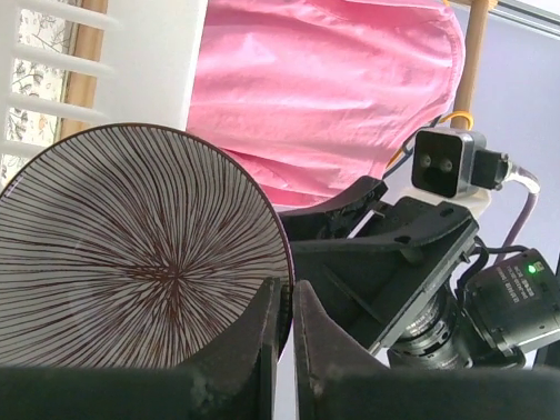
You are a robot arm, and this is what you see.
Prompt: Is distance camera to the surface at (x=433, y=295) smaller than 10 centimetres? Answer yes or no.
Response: No

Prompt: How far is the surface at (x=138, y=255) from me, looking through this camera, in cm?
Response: Around 16.7 centimetres

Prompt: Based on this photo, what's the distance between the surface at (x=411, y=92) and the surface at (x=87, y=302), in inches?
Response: Around 20.5 inches

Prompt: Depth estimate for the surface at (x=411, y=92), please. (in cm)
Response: Around 58.0 centimetres

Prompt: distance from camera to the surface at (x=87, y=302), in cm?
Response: Around 16.6 centimetres

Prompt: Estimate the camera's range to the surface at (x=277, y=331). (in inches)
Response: Around 4.1 inches

